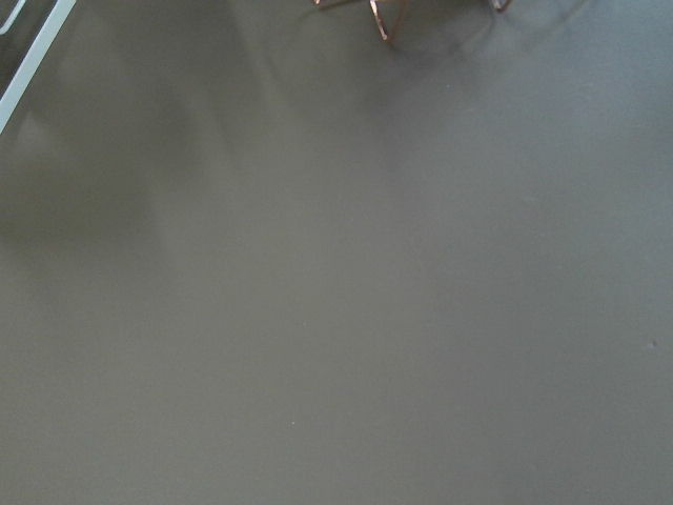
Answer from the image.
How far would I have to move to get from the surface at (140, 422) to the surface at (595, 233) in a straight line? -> About 38.3 cm, straight-line.
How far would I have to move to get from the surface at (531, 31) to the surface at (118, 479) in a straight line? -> About 48.4 cm, straight-line.
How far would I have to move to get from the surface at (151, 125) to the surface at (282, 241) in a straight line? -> About 14.0 cm, straight-line.
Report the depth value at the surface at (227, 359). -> About 36.7 cm.
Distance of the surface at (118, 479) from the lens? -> The camera is 35.2 cm from the surface at (118, 479).
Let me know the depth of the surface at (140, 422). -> Depth: 35.9 cm.
